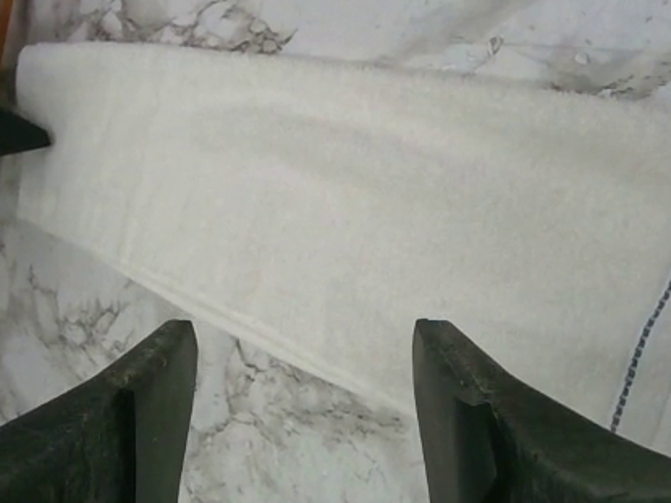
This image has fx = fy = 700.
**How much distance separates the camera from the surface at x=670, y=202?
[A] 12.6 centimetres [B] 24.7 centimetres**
B

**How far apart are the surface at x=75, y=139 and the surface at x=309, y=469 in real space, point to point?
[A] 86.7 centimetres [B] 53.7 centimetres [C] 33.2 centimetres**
C

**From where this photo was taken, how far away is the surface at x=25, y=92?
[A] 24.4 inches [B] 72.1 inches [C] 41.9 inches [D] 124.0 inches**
A

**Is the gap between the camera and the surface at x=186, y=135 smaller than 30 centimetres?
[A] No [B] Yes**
A

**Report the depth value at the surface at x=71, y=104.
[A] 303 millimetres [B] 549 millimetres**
B

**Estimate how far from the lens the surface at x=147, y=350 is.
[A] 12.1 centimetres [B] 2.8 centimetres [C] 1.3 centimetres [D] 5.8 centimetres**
A

